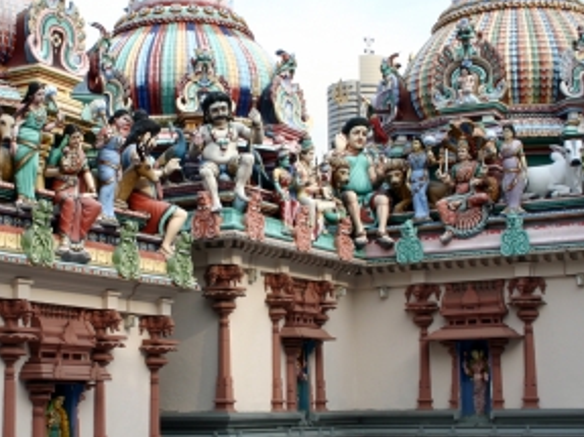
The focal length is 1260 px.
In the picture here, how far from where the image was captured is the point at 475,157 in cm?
2613

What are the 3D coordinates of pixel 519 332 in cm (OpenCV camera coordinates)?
(436, 219, 2449)

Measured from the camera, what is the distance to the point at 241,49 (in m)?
28.3

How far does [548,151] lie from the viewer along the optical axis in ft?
90.7

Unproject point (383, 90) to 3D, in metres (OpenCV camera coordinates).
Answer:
(2.09, -2.94, 29.21)

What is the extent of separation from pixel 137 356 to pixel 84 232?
2526mm

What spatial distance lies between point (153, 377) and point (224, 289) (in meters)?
2.54

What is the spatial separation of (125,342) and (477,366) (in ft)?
28.2

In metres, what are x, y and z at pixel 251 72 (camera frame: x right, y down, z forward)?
(-0.90, -3.24, 28.02)

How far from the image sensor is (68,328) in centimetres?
1807

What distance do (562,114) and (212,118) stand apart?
346 inches

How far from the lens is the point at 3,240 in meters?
16.6

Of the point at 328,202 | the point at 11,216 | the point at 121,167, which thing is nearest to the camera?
the point at 11,216

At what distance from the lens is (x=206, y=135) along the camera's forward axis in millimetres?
22707

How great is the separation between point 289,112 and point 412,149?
3081mm

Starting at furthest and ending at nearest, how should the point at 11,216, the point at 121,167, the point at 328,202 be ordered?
the point at 328,202 > the point at 121,167 > the point at 11,216

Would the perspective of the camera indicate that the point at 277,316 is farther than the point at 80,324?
Yes

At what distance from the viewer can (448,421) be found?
24774mm

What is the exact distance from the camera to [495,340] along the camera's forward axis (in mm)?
24529

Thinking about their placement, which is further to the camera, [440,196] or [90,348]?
[440,196]

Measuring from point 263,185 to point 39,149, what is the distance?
7.83m

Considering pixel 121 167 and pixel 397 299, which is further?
pixel 397 299

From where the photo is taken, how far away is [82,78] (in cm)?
2058
